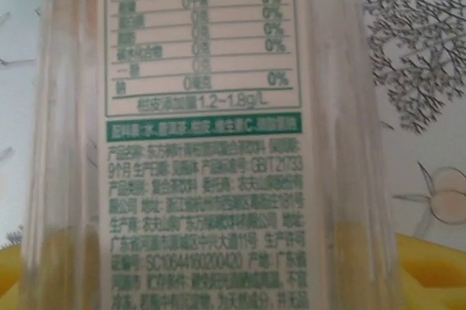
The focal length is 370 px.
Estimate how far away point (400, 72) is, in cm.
10.8
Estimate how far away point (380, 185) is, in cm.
10.0
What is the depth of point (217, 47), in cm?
6.1
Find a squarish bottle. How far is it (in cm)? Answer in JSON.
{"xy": [208, 191], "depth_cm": 5.8}
